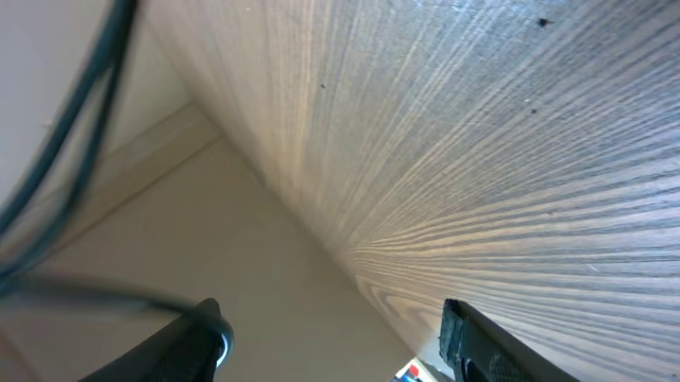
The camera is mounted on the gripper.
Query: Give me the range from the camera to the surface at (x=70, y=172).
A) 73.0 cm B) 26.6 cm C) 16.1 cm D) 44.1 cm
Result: A)
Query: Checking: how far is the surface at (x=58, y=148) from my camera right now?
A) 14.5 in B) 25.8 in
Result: B)
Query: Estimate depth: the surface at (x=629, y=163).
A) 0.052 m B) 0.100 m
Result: B)
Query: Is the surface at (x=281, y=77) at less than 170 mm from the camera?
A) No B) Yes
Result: A)
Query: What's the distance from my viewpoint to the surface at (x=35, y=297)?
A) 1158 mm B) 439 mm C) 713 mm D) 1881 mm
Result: C)
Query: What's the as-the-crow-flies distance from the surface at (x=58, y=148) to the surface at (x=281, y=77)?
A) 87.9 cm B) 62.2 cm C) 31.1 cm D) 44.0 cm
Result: B)
